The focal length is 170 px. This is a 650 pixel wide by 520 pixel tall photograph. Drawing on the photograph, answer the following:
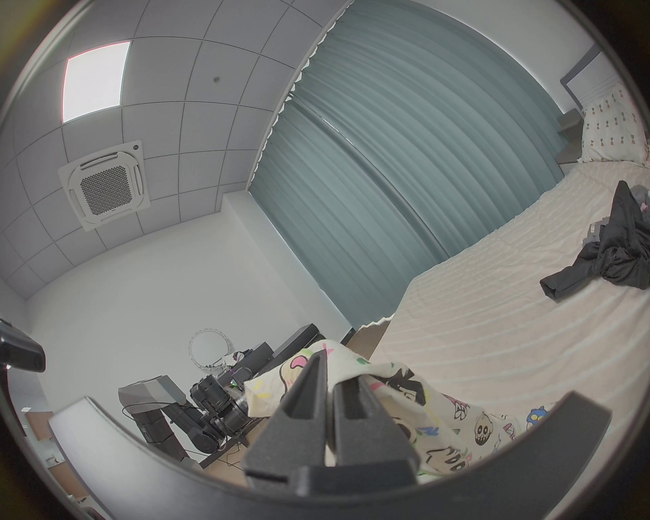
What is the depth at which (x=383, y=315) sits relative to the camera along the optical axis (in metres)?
2.101

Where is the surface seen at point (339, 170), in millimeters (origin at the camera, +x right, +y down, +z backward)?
(158, -929, -1700)

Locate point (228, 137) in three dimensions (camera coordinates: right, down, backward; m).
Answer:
(-1.172, -1.489, -1.698)

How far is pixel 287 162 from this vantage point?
2052mm

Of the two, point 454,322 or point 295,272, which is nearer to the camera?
point 454,322

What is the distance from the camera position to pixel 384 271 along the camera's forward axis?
1.853 meters

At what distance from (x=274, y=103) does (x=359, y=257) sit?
2191 millimetres

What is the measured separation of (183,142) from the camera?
4.340 ft

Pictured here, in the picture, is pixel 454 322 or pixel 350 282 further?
pixel 350 282

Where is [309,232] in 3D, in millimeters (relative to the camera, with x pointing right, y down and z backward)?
(-197, -372, -2291)

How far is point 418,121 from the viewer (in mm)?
1087

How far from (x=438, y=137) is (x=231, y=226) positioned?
2.917 meters

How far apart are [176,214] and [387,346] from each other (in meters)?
2.994

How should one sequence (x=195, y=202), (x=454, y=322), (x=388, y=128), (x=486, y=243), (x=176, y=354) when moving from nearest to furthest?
(x=454, y=322) < (x=486, y=243) < (x=388, y=128) < (x=176, y=354) < (x=195, y=202)

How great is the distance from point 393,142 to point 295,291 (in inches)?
80.50

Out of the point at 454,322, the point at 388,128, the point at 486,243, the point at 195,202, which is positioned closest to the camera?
the point at 454,322

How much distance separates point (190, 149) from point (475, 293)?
2.724 m

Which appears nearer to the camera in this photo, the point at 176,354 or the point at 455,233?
the point at 455,233

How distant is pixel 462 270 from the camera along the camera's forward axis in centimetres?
88.3

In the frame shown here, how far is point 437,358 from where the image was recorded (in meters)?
0.509

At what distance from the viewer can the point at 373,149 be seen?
4.626ft

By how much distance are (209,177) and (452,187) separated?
280.2 centimetres

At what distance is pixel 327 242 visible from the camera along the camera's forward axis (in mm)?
2177
